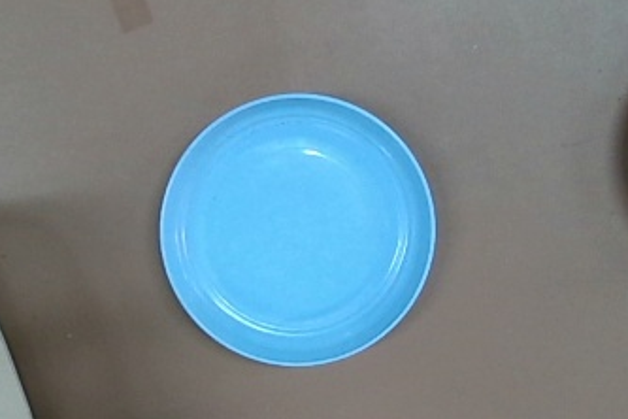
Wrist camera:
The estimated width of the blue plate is eight inches.
